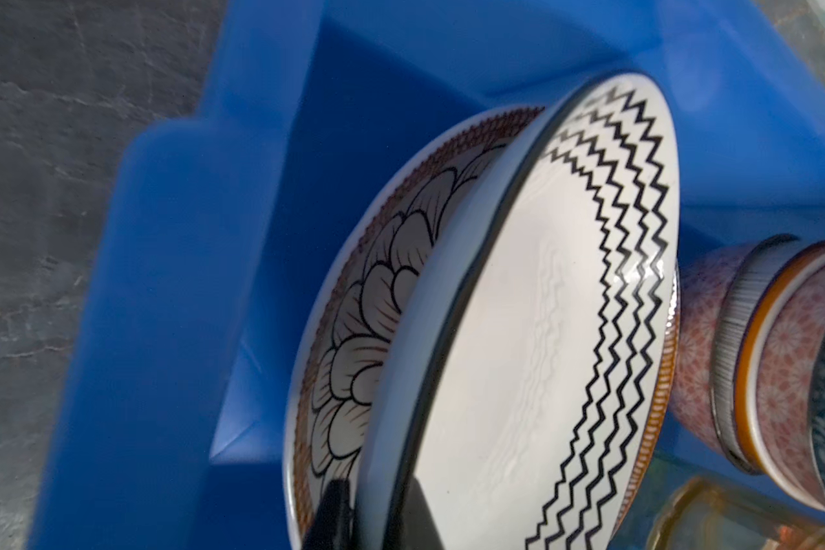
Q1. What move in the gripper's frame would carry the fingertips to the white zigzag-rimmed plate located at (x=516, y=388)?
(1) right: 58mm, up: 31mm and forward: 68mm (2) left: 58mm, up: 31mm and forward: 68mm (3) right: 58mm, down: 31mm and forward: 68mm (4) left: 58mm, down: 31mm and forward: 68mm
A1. 3

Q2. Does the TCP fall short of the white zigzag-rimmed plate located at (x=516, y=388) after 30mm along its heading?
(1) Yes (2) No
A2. 1

